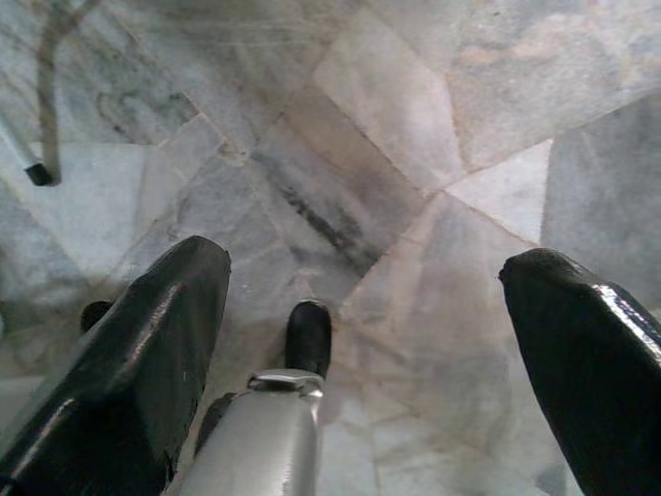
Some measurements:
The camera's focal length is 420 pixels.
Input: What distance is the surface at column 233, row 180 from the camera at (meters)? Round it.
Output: About 0.67 meters from the camera.
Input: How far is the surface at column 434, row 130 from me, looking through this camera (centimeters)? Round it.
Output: It's roughly 66 centimeters from the lens.
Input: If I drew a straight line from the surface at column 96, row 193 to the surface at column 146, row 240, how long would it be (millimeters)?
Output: ~111 millimeters
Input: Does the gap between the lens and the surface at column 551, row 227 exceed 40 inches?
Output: no
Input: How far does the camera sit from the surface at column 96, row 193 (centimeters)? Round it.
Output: Its depth is about 67 centimeters.
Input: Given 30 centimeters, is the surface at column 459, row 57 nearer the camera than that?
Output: no
